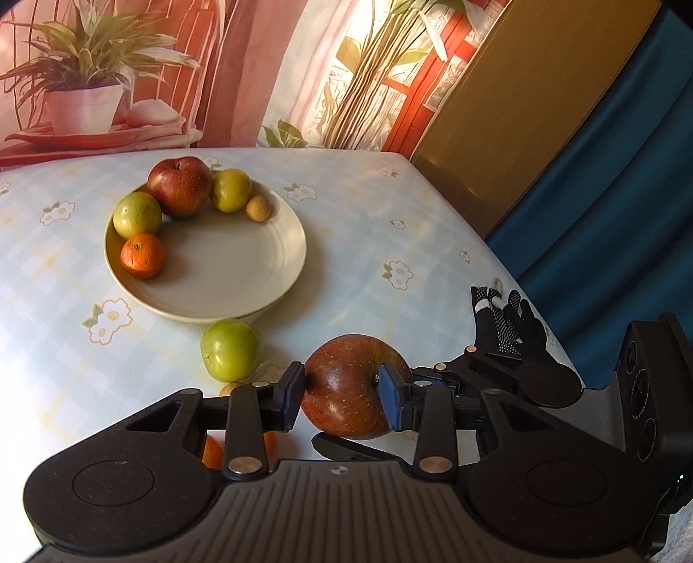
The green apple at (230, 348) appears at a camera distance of 208 millimetres.
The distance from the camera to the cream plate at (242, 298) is 275 millimetres.
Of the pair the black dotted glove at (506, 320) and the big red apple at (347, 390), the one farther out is the black dotted glove.
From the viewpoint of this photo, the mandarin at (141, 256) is 228 millimetres away.
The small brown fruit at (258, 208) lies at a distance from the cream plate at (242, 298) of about 107 millimetres.
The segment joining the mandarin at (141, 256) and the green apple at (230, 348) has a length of 113 millimetres.
